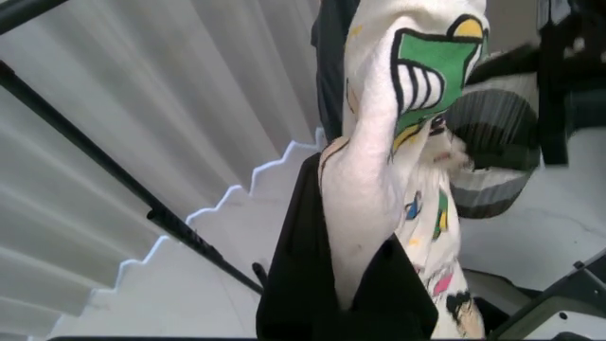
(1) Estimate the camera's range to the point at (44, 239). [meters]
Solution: 1.160 meters from the camera.
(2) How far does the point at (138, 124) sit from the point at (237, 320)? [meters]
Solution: The distance is about 0.840 meters.
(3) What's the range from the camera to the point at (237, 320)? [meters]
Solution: Estimated at 1.195 meters.
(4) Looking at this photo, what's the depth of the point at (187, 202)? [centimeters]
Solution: Somewhere near 147.7 centimeters.
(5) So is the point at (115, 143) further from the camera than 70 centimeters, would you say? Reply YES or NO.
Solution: YES
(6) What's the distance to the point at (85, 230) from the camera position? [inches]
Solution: It's 48.9 inches away.
